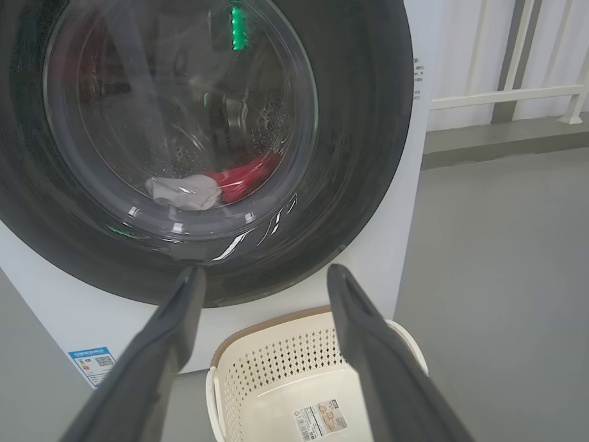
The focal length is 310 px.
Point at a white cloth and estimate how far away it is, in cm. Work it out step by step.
Position in the image: (190, 193)
Endpoints: (150, 192), (220, 192)
Size in the image = 220 - 150 = 70 px
Physical size ≈ 11.0 cm
Distance from the camera = focal length * physical size / size in the image = 310 * 11.0 / 70 = 48.7 cm
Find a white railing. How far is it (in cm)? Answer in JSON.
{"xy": [582, 87], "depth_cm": 131.2}
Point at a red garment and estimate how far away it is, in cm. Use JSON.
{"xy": [243, 178], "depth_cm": 49.7}
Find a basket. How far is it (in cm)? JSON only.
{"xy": [281, 380], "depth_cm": 60.7}
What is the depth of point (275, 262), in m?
0.438
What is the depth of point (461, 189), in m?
1.180
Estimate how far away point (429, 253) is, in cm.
89.5
